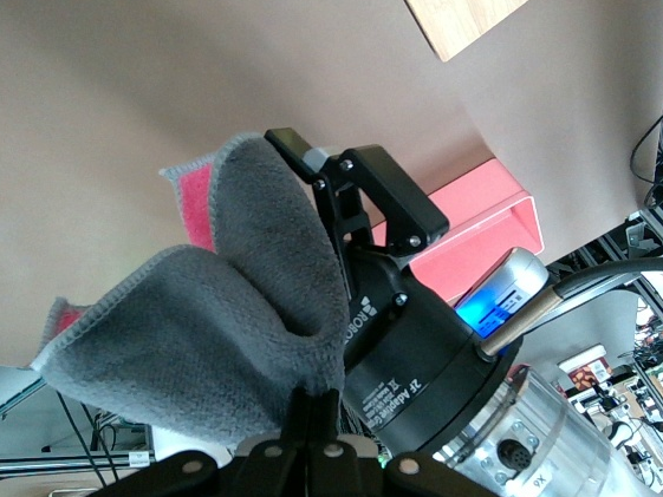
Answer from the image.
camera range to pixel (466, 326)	23.8 centimetres.
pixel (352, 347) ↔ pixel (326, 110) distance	40.4 centimetres.
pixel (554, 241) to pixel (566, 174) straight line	31.7 centimetres.
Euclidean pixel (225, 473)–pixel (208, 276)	7.5 centimetres.
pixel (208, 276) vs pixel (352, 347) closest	Pixel (208, 276).
